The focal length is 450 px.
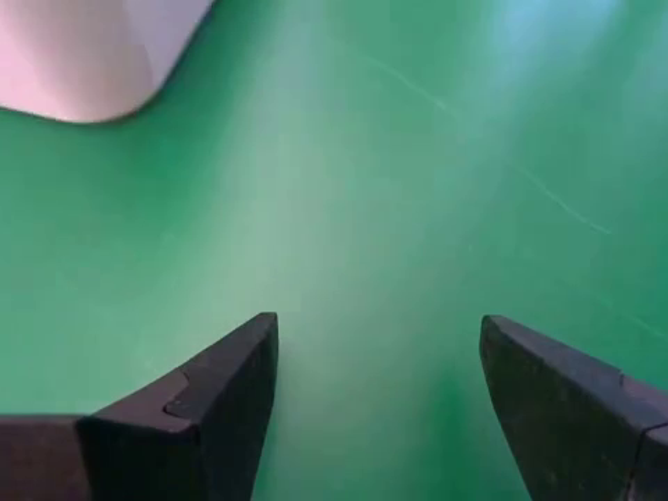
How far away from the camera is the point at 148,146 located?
0.496 feet

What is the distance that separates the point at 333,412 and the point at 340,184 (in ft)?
0.236

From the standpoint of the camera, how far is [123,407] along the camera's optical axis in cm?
6.1

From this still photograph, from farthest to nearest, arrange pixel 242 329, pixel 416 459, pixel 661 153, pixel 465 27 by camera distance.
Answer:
pixel 465 27
pixel 661 153
pixel 416 459
pixel 242 329

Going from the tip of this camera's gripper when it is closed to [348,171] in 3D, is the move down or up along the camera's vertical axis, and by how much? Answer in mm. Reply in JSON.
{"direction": "up", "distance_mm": 47}

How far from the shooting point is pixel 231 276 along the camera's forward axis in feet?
0.435

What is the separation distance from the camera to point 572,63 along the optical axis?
185 millimetres

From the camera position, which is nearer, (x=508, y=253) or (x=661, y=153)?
(x=508, y=253)

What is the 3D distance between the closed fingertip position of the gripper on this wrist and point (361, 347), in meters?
0.018

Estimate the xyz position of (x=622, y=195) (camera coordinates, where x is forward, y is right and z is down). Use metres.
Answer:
(0.157, 0.100, -0.019)

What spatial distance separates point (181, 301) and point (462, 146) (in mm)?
108

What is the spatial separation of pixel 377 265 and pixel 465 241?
0.098 feet

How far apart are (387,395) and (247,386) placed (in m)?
0.053

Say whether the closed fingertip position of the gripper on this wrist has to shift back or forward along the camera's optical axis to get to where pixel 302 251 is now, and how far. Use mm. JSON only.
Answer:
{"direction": "forward", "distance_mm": 29}

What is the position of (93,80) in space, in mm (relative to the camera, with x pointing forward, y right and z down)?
(143, -77, -55)

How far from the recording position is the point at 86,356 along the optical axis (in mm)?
119

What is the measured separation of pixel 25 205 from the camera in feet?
0.453

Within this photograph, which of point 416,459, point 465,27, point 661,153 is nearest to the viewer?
point 416,459

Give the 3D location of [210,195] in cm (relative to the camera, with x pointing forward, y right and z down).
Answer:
(14.4, -4.0, -1.8)

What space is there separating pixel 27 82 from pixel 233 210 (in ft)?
0.251

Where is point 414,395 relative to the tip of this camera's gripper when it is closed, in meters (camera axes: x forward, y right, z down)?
(0.012, 0.013, 0.019)

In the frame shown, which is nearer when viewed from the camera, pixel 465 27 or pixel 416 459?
pixel 416 459

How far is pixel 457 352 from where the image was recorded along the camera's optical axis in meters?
0.128

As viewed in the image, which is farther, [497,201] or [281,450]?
[497,201]

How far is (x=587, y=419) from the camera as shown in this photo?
2.64 inches

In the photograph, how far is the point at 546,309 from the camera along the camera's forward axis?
0.445 feet

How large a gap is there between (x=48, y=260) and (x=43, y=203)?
0.021 metres
